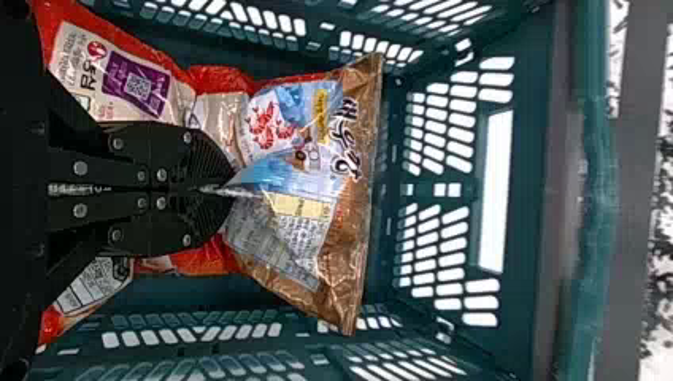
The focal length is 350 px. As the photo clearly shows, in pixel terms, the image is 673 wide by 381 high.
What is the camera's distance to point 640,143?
63.55 inches

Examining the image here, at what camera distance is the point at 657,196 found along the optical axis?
5.470 ft

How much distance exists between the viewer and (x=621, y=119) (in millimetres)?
1563

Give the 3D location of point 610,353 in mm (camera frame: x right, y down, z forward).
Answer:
(1244, 749, 1552)

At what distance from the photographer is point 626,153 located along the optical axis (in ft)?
5.177

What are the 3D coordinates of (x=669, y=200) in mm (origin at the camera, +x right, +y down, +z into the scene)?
(1652, 60, 1699)

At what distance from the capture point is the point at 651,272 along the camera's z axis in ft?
5.422

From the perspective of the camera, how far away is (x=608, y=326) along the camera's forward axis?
60.97 inches

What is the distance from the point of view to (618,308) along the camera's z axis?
156.9 cm

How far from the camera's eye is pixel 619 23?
5.093 ft

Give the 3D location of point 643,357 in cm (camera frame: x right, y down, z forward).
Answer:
(146.6, 81.0, 163.6)

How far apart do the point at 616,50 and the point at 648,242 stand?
92.3 cm

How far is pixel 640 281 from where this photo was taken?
1.624m
